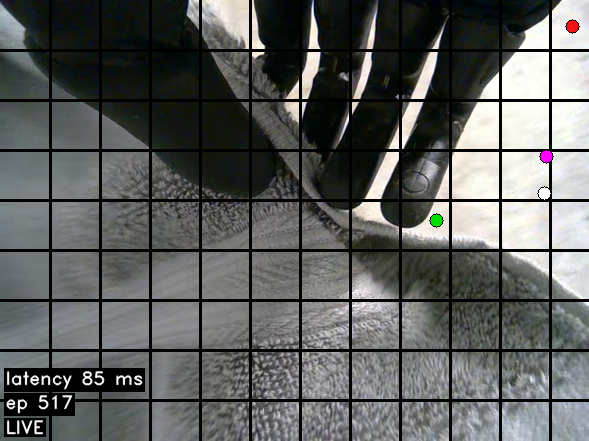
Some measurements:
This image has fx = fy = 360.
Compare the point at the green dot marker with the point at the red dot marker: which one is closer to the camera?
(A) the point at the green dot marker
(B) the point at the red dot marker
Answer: (A)
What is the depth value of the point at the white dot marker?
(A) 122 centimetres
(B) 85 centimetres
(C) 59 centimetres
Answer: (C)
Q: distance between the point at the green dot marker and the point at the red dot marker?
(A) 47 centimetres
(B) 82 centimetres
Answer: (A)
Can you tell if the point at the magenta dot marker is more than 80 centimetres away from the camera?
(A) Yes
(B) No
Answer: (B)
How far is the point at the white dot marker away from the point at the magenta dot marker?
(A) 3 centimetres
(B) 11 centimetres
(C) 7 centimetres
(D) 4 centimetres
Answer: (C)
